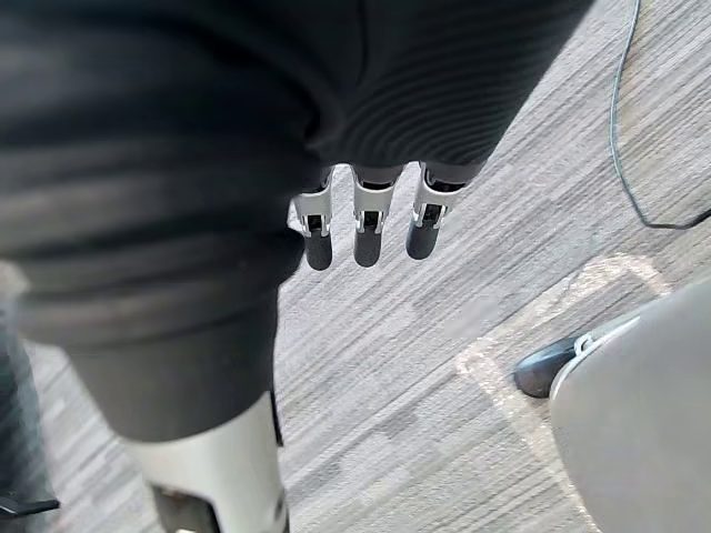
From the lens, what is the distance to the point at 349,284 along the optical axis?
0.653m

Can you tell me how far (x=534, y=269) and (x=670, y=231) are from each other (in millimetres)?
180

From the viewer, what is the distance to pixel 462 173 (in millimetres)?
93

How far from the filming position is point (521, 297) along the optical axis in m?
0.534

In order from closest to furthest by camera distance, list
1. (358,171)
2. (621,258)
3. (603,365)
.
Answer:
1. (358,171)
2. (603,365)
3. (621,258)

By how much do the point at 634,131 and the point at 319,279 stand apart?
1.863 feet

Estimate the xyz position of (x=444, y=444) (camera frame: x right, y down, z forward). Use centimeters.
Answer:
(16.2, 27.0, 55.1)

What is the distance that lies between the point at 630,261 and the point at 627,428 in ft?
1.388

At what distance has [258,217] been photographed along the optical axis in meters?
0.051

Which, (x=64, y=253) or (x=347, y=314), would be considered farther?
(x=347, y=314)

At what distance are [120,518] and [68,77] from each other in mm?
1132

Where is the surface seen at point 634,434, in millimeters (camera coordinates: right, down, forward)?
(147, 79, 170)

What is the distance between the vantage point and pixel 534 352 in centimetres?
51.9

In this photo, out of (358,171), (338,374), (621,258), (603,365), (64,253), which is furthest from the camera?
(338,374)

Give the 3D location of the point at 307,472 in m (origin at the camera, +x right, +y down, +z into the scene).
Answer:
(-0.074, 0.366, 0.639)

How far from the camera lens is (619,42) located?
0.524 metres

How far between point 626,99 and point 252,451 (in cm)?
70.5

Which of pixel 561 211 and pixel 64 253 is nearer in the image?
pixel 64 253

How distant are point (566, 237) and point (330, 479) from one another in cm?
57.7

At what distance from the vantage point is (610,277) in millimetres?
492

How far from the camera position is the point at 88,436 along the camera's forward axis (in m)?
0.912

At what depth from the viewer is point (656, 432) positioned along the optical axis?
15.9 centimetres
